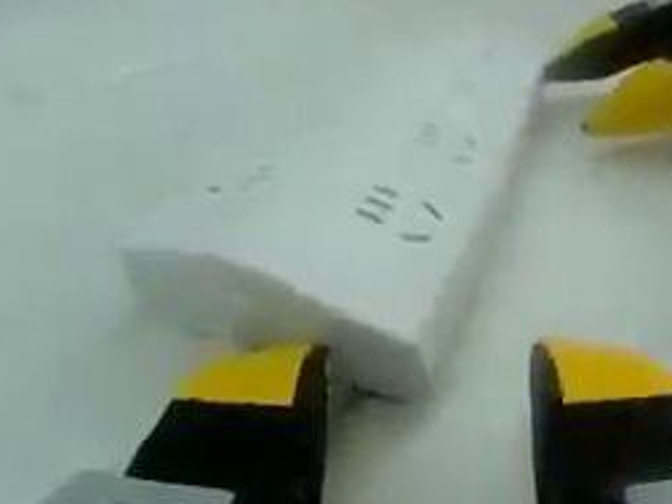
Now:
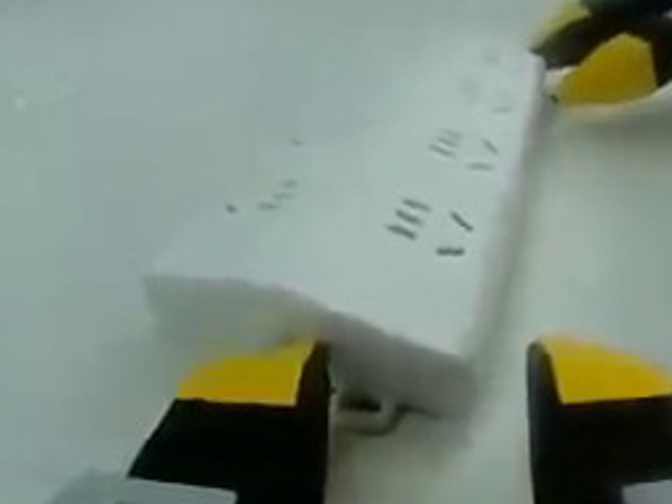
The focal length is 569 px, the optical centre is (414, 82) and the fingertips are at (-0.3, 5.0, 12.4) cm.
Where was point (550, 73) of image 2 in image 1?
[563, 83]
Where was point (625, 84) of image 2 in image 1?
[661, 110]
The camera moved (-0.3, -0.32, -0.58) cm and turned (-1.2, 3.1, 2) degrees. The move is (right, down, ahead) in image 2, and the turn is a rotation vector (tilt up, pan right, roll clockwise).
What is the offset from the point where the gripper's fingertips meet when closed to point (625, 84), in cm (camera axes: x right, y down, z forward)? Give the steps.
Same point in image 1: (661, 110)
Lens distortion: too large to triangulate
Depth ≈ 24.1 cm
Right of the camera ≈ 9.4 cm
Down from the camera ≈ 0.1 cm
From the fingertips = (right, down, depth) - fingertips = (9.4, 0.1, 24.1) - (-0.3, 5.0, 12.4) = (9.7, -4.9, 11.7) cm
Between the fingers? no
